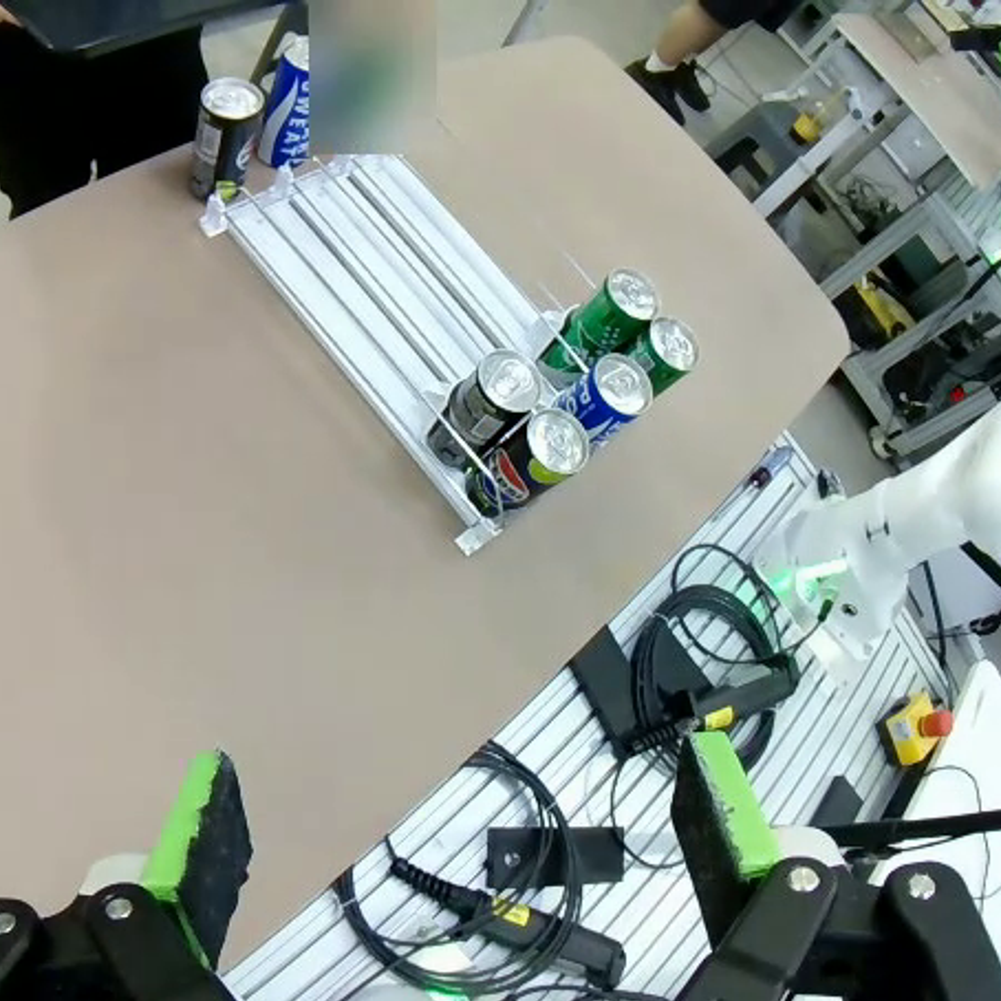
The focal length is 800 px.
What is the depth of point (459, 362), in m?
0.704
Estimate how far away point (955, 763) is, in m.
0.891
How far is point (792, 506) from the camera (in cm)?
101.6
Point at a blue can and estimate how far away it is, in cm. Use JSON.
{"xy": [611, 395], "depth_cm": 57.7}
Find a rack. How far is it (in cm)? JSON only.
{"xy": [395, 287], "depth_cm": 70.7}
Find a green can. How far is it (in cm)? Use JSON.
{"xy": [664, 351], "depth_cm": 60.9}
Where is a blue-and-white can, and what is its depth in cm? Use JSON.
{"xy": [287, 109], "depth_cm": 64.3}
